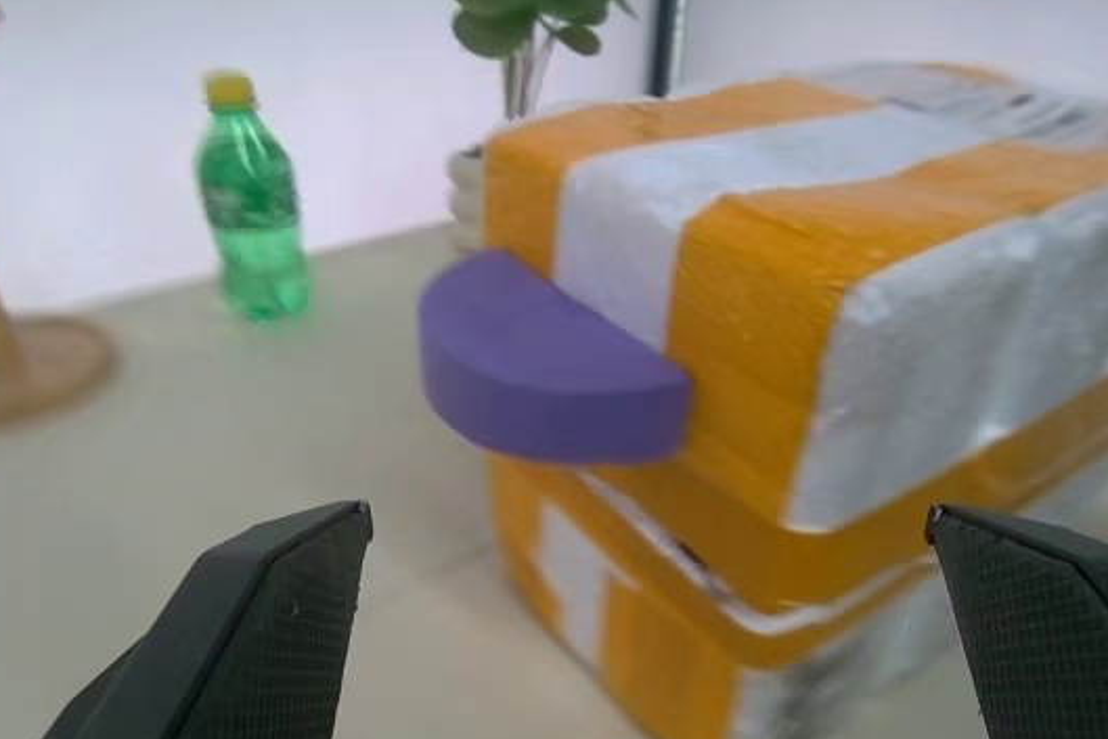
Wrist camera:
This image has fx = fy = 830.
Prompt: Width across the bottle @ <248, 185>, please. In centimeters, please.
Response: About 6.3 centimeters, judging by the image.

